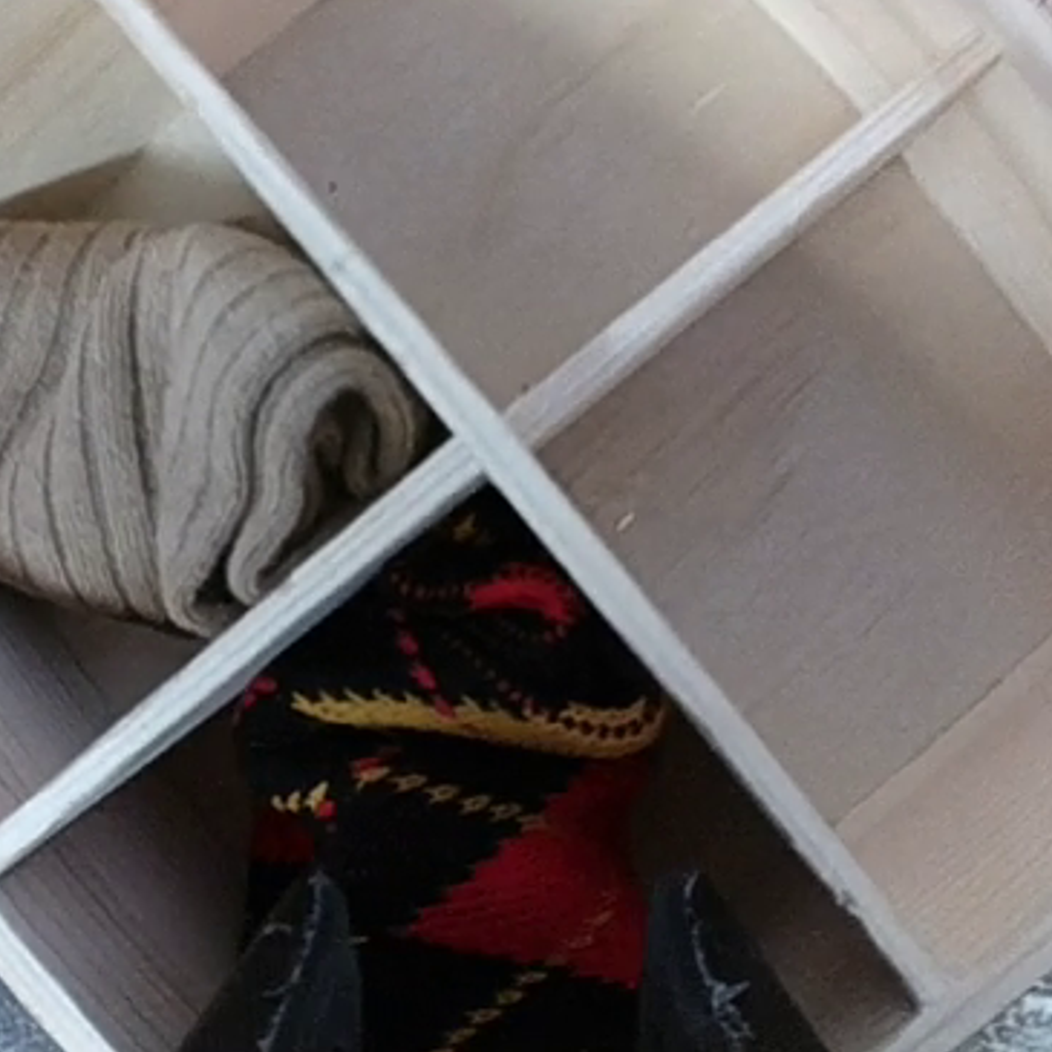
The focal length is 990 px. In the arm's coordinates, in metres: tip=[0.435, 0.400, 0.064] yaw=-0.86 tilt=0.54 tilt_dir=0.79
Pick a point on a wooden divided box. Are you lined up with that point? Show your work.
Wooden divided box: pixel (756, 44)
Going straight down, the gripper lands at: (497, 969)
Offset right in the picture ≈ 0.038 m
Offset up in the picture ≈ 0.119 m
Picture right, in the arm's axes = (cos(yaw), sin(yaw)) = (cos(-0.86), sin(-0.86)) = (0.652, -0.758)
Picture up, in the arm's axes = (-sin(yaw), cos(yaw)) = (0.758, 0.652)
Move = offset right × picture right + offset up × picture up = 0.038 × (0.652, -0.758) + 0.119 × (0.758, 0.652) = (0.115, 0.049) m
Target = tip + move = (0.435, 0.400) + (0.115, 0.049) = (0.550, 0.449) m
Length of the move = √(0.115² + 0.049²) = 0.125 m
Lined up (within 0.02 m)? 0.125 ≥ 0.02, so no
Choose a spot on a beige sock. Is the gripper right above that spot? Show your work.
Beige sock: pixel (128, 413)
Going straight down, the gripper lands at: (497, 969)
Offset right in the picture ≈ -0.043 m
Offset up in the picture ≈ 0.061 m
Picture right, in the arm's axes = (cos(yaw), sin(yaw)) = (cos(-0.86), sin(-0.86)) = (0.652, -0.758)
Picture up, in the arm's axes = (-sin(yaw), cos(yaw)) = (0.758, 0.652)
Move = offset right × picture right + offset up × picture up = -0.043 × (0.652, -0.758) + 0.061 × (0.758, 0.652) = (0.018, 0.072) m
Target = tip + move = (0.435, 0.400) + (0.018, 0.072) = (0.453, 0.472) m
Length of the move = √(0.018² + 0.072²) = 0.074 m
Lined up (within 0.02 m)? 0.074 ≥ 0.02, so no
